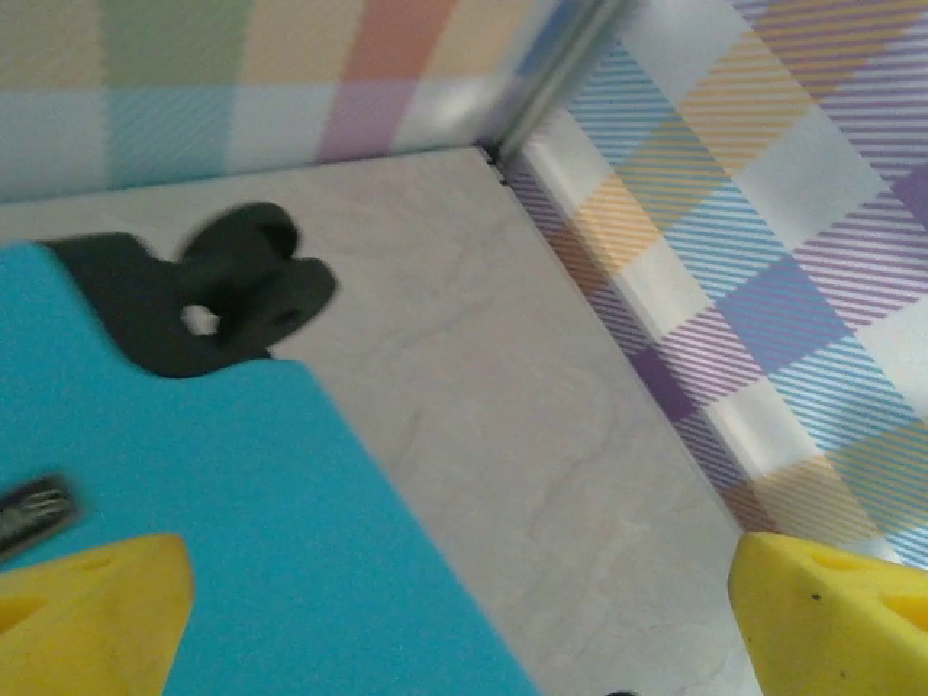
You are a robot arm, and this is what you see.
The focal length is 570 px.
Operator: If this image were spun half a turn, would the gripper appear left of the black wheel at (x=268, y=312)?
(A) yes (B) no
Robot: (A) yes
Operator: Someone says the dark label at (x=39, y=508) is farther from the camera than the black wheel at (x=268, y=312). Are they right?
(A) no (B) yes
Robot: (A) no
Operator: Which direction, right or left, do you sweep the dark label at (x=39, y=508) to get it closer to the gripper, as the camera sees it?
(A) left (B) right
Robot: (B) right
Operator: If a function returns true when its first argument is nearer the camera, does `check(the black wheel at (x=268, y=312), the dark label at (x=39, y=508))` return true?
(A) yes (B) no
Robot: (B) no
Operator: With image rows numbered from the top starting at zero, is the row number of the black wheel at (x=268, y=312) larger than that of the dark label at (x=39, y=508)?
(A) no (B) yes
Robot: (A) no
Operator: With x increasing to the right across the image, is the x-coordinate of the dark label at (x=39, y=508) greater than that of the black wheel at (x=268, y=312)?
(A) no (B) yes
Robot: (A) no
